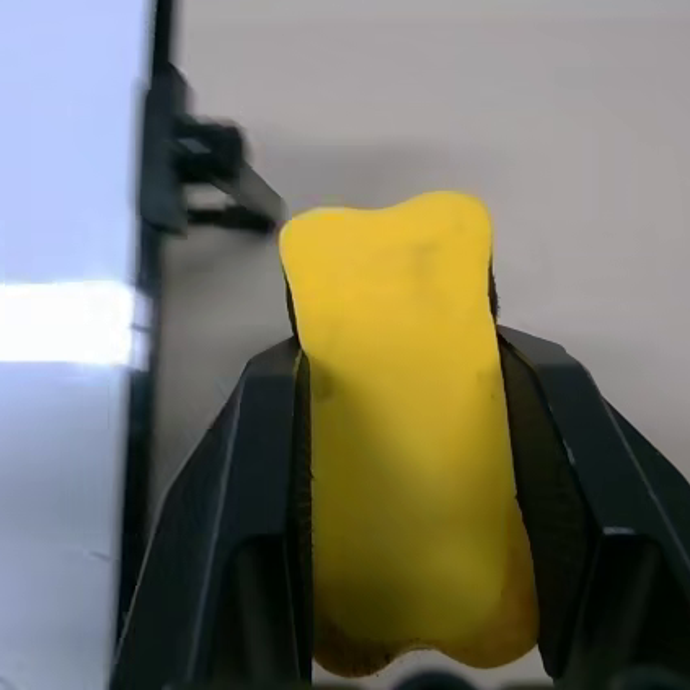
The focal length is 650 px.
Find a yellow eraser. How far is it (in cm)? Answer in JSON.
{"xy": [406, 411], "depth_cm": 8.6}
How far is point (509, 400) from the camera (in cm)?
8.6
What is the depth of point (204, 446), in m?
0.07
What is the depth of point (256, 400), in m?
0.08
